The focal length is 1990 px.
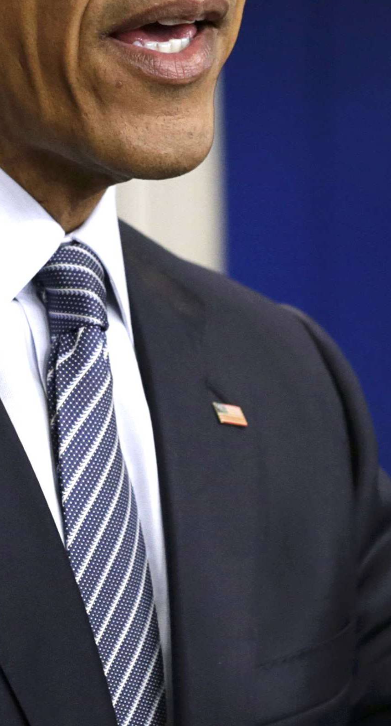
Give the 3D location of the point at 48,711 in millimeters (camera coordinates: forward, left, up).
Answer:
(1090, 80, -189)

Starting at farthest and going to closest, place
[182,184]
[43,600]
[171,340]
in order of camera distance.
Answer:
[182,184] → [171,340] → [43,600]

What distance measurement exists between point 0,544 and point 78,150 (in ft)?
0.78

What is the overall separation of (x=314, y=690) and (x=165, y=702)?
0.12m

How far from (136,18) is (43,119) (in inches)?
3.2

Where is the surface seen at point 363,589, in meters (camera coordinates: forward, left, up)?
(1.37, -0.11, -0.15)

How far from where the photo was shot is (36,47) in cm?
116

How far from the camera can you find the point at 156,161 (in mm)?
1157

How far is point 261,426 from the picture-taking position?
4.36 ft

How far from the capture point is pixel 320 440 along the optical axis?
4.45ft

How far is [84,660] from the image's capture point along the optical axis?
1.11 meters

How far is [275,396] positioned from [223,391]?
2.1 inches

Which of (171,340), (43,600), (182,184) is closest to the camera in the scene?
(43,600)

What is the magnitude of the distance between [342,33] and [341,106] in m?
0.23

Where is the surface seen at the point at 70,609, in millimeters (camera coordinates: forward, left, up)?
(1113, 70, -137)

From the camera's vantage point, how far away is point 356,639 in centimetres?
135

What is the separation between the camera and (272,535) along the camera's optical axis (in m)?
1.29

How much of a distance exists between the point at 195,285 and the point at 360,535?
0.68 feet

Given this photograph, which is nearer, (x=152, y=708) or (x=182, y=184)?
(x=152, y=708)

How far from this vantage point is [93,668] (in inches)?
43.9

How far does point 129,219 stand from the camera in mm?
2706

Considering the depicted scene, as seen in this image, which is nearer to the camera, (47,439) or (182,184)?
(47,439)

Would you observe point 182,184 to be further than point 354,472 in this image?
Yes
